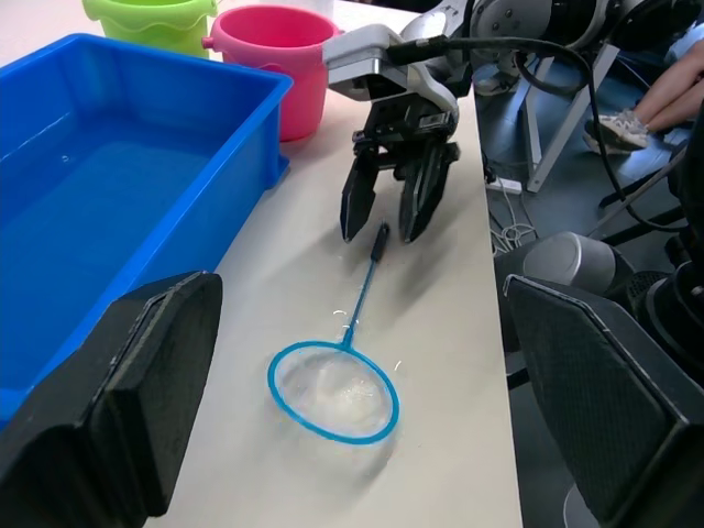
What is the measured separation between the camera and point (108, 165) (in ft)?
1.136

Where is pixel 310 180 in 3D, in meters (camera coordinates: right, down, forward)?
(-0.034, -0.071, 0.378)

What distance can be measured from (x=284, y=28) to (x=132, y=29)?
5.15 inches

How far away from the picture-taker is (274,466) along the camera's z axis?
0.681 feet

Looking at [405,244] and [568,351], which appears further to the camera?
[405,244]

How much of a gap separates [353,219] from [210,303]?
0.756 feet

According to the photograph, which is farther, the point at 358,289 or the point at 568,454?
the point at 358,289

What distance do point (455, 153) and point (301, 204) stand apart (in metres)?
0.128

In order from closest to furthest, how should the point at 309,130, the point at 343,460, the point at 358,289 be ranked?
the point at 343,460, the point at 358,289, the point at 309,130

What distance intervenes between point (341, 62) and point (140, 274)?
161mm

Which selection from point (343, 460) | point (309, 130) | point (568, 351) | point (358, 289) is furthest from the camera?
point (309, 130)

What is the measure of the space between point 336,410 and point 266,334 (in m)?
0.065

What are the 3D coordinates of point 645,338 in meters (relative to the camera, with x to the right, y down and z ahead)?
(0.047, 0.012, 0.067)

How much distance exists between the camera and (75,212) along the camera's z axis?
0.303 meters

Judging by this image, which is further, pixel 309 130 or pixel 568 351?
pixel 309 130

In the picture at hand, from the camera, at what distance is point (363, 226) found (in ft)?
1.066

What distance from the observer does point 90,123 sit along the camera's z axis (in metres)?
0.371

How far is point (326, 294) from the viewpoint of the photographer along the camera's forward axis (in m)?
0.291

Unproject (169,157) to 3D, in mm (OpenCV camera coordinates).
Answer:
(-152, -88, 363)

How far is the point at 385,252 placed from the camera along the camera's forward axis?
1.075ft

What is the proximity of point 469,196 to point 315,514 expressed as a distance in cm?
28.7

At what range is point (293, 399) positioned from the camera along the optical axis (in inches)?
9.14

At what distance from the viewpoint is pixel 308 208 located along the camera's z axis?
1.161 ft
